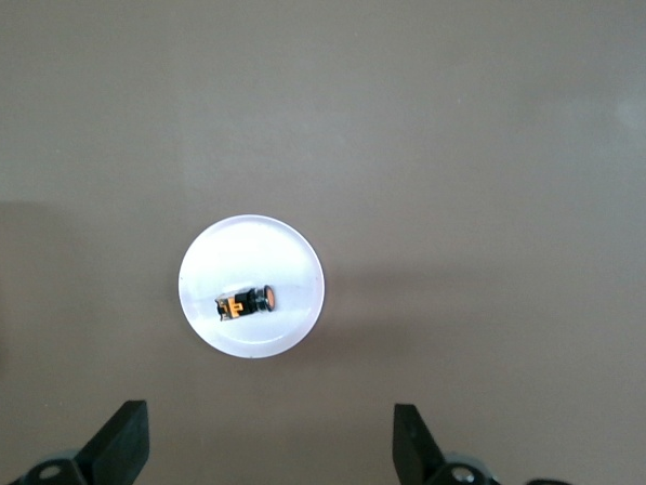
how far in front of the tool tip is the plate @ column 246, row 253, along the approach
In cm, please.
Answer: 38.5 cm
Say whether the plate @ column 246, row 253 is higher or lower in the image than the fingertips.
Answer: higher
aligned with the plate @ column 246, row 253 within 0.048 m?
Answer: no
